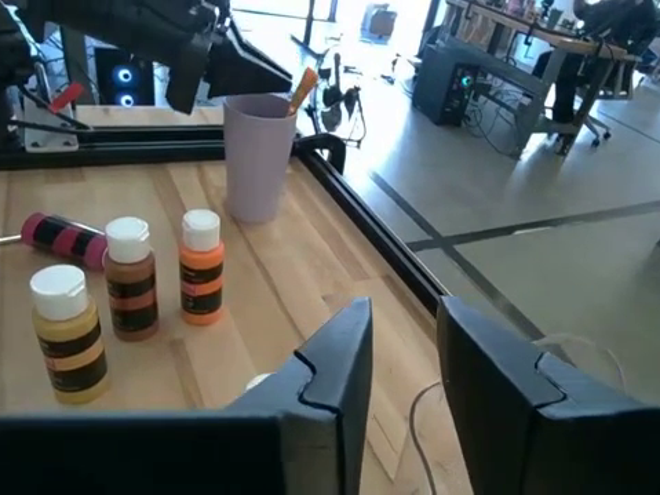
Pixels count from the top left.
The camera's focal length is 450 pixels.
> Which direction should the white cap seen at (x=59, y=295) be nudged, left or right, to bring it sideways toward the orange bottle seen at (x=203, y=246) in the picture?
Right.
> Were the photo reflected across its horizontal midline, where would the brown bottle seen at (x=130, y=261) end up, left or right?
Left.
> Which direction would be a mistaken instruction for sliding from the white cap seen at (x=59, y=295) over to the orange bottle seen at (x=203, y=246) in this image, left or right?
Left.
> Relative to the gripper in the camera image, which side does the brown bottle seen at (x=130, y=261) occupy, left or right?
Left.
